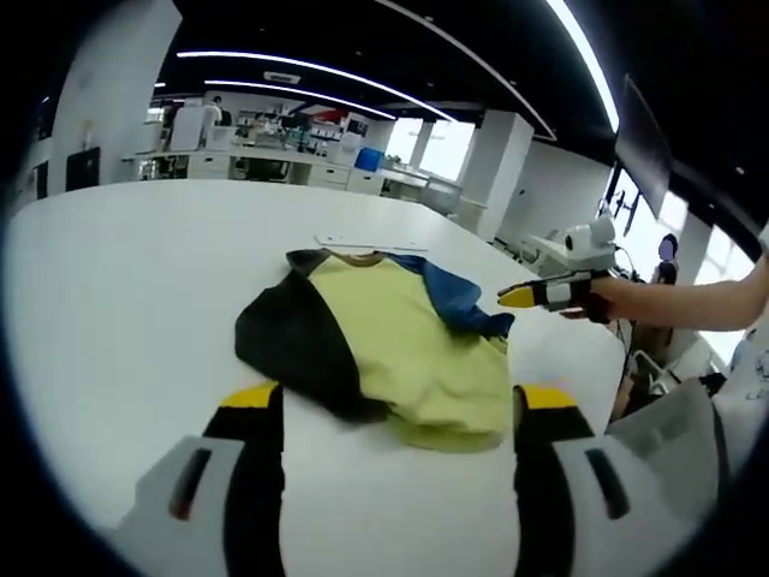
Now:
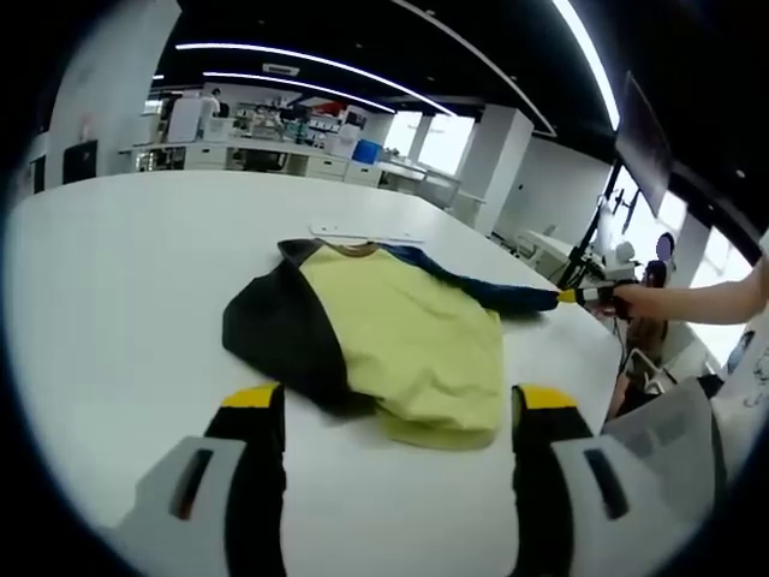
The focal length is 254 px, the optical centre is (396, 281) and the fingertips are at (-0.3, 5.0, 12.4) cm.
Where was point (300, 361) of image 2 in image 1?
[313, 369]
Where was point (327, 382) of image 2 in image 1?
[340, 390]
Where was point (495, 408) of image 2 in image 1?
[501, 411]
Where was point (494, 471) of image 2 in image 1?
[497, 472]
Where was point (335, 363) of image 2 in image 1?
[348, 371]
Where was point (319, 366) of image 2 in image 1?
[332, 374]
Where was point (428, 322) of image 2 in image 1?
[435, 330]
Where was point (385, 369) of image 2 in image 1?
[395, 376]
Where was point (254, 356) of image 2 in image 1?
[267, 365]
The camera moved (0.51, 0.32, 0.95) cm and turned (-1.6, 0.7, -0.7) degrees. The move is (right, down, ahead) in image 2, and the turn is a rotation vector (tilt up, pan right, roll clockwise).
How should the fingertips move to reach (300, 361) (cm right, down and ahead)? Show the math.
In image 1: (313, 369)
Lens distortion: small
Corrected for the turn = (313, 369) rotated by (1.6, -0.7, 0.7) degrees = (309, 360)
Disparity in x = 309 - 300 = 9 px, too small to triangulate
Estimated depth ≈ 19.5 cm
Right of the camera ≈ -8.1 cm
Down from the camera ≈ 6.7 cm
Offset = (right, down, depth) - fingertips = (-8.1, 6.7, 19.5) - (-0.3, 5.0, 12.4) = (-7.8, 1.7, 7.1) cm
Between the fingers? no
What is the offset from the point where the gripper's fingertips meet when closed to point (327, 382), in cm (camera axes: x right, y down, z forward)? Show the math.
In image 1: (340, 390)
Lens distortion: small
Corrected for the turn = (340, 390) rotated by (1.6, -0.7, 0.7) degrees = (336, 381)
Disparity in x = 336 - 327 = 9 px, too small to triangulate
Estimated depth ≈ 18.6 cm
Right of the camera ≈ -5.5 cm
Down from the camera ≈ 8.0 cm
Offset = (right, down, depth) - fingertips = (-5.5, 8.0, 18.6) - (-0.3, 5.0, 12.4) = (-5.2, 3.0, 6.2) cm
Between the fingers? no
